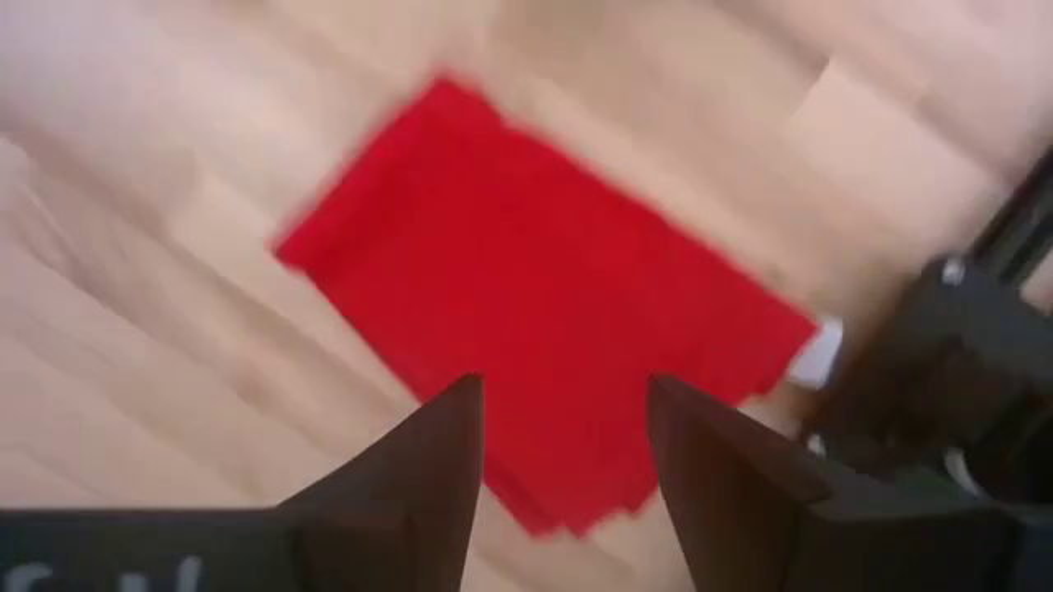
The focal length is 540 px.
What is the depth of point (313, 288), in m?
0.28
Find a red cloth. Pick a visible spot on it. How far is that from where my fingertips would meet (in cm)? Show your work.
Where the fingertips would meet: at (574, 391), depth ≈ 10.9 cm
Red cloth: at (543, 313), depth ≈ 26.7 cm
Forward = object depth − fingertip depth = 26.7 − 10.9 = 15.8 cm
Right of the fingertips ≈ 0.0 cm
Down from the fingertips ≈ -1.2 cm
Total distance = √(forward² + right² + down²) = √(15.8² + 0.0² + (-1.2)²) = 15.8 cm
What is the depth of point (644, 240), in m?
0.27
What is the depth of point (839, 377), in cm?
27.1
